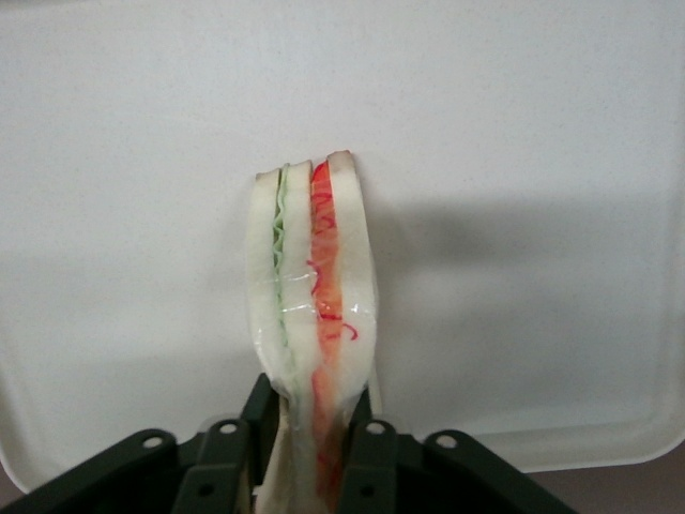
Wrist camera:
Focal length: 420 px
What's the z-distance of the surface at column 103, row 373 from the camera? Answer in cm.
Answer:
The camera is 22.7 centimetres from the surface at column 103, row 373.
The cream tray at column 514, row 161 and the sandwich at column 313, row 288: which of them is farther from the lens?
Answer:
I think the cream tray.
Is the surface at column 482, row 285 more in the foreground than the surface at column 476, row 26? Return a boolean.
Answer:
False
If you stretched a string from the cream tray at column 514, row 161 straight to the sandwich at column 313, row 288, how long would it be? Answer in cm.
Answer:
Best guess: 11.4 centimetres.
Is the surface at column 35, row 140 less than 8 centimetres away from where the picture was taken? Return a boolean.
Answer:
False
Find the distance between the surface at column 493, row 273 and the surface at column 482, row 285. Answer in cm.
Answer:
Looks like 0.8 centimetres.
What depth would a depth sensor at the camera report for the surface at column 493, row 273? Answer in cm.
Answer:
Maybe 20.6 centimetres.
